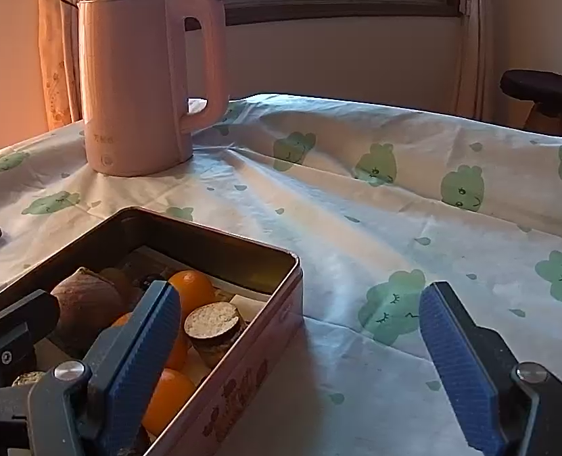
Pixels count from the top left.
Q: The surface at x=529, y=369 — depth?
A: 7.3cm
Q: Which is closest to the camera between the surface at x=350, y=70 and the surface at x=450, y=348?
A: the surface at x=450, y=348
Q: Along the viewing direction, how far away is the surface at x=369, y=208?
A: 37.1cm
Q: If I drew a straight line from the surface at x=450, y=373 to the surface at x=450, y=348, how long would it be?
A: 0.6cm
